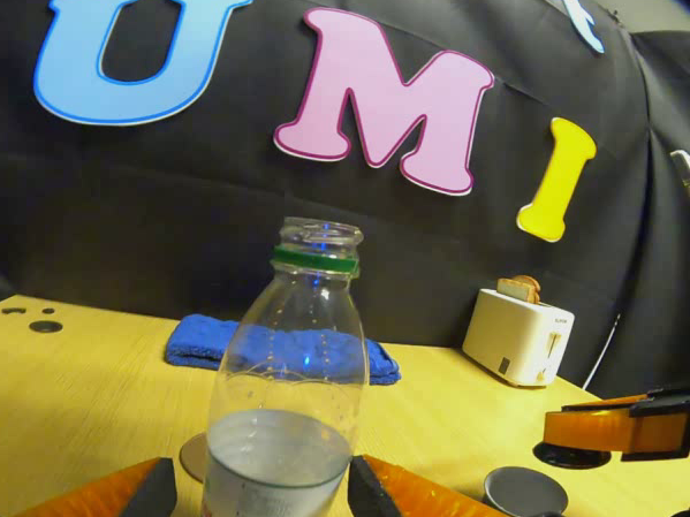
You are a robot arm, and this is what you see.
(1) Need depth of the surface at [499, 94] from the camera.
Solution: Looking through the camera, the surface at [499, 94] is about 0.607m away.
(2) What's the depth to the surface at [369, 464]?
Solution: The z-distance from the camera to the surface at [369, 464] is 0.134m.
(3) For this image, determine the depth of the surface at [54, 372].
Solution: The estimated depth of the surface at [54, 372] from the camera is 0.299m.
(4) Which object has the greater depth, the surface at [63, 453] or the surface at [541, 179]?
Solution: Out of the surface at [63, 453] and the surface at [541, 179], the one further from the camera is the surface at [541, 179].
